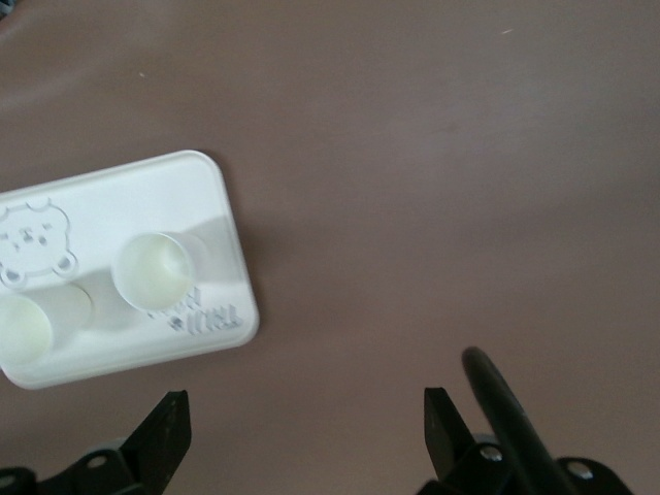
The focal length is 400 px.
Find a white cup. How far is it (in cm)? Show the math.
Pixel: (157, 267)
Opposite edges: (158, 232), (158, 309)
Size in the image = 309 - 232 = 77 px
Actual size ≈ 8.7 cm
Distance from the camera = focal length · actual size / size in the image = 400 · 8.7 / 77 = 45.2 cm
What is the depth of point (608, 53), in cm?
40.8
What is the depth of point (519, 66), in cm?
41.1
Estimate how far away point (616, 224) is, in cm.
43.4
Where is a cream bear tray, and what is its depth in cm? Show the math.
Pixel: (65, 229)
Opposite edges: (94, 172), (136, 366)
Size in the image = √((136 - 94)² + (366 - 172)²) = 198 px
Actual size ≈ 22.7 cm
Distance from the camera = focal length · actual size / size in the image = 400 · 22.7 / 198 = 45.9 cm
